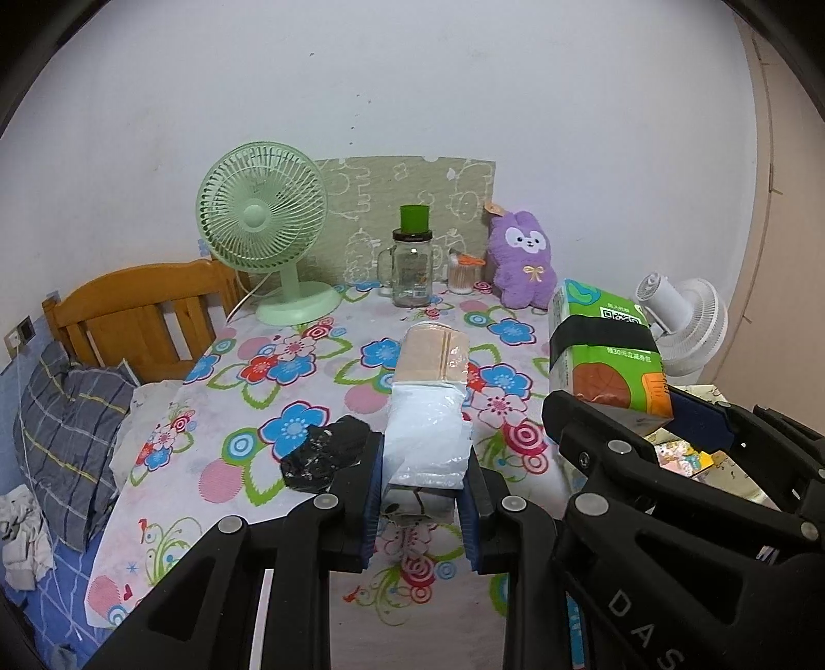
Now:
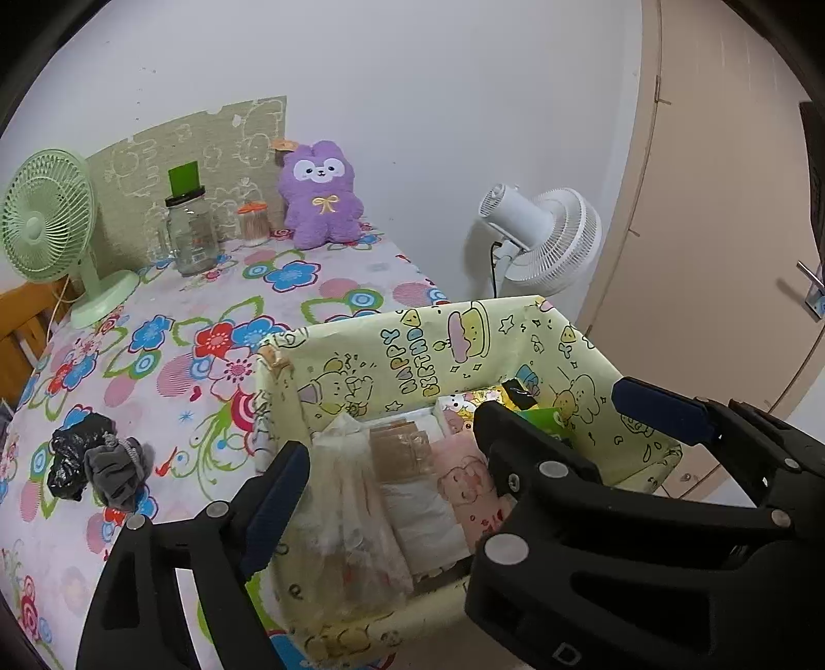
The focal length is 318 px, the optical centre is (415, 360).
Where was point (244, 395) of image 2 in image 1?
[511, 426]
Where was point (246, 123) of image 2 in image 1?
[459, 179]
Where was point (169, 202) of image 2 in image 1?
[397, 237]
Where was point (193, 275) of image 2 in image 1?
[407, 308]
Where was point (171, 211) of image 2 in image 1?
[397, 245]
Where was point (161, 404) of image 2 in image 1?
hidden
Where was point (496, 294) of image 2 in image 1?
hidden
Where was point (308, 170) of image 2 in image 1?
[519, 239]
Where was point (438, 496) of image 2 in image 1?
hidden
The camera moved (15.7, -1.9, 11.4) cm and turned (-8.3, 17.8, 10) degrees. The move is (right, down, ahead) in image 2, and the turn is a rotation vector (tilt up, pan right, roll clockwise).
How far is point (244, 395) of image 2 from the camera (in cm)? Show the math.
Same point in image 1: (511, 426)
Lens distortion: too large to triangulate
Estimated depth ≈ 25.2 cm
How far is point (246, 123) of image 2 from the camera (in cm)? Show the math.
Same point in image 1: (459, 179)
Lens distortion: too large to triangulate
Estimated depth ≈ 39.6 cm
